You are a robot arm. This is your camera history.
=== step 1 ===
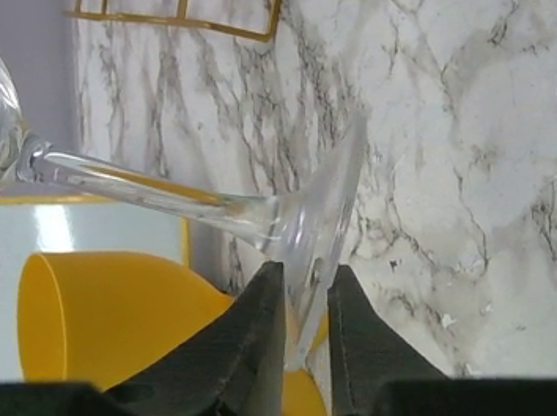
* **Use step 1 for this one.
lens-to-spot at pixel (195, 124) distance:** 0.536 meters
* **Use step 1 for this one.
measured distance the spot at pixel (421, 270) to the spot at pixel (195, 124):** 0.271 meters
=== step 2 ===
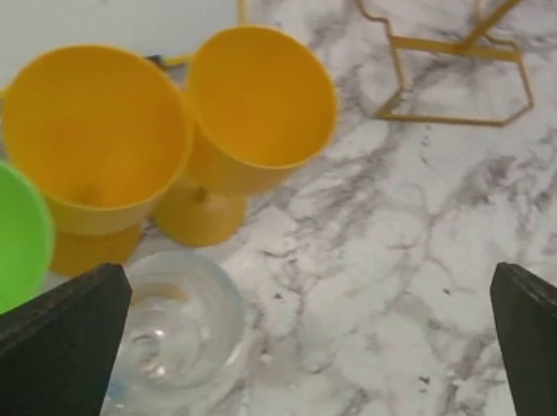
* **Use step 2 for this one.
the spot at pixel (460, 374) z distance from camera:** 0.499 meters
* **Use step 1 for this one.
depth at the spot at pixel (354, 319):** 0.105 meters
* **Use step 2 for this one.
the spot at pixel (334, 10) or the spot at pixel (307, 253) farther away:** The spot at pixel (334, 10)
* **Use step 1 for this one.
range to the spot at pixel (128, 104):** 0.653 meters
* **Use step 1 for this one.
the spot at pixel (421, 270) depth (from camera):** 0.334 meters
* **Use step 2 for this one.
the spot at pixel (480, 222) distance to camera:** 0.556 meters
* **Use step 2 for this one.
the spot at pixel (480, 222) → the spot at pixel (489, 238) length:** 0.017 meters
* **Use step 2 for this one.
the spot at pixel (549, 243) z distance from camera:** 0.577 meters
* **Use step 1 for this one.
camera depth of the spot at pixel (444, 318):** 0.321 meters
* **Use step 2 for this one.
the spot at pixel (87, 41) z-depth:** 0.430 meters
